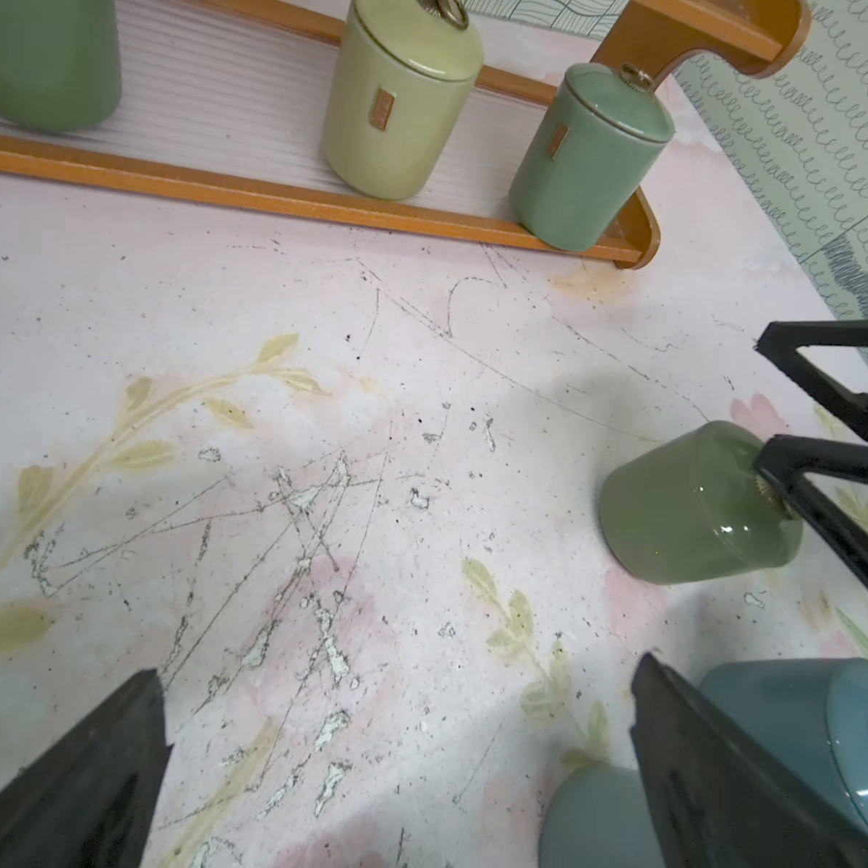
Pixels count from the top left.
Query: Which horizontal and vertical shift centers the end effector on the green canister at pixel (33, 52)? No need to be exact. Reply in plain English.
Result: Go 7in left and 5in up.
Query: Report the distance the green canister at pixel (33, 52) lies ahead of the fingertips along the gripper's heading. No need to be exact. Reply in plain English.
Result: 8in from the fingertips.
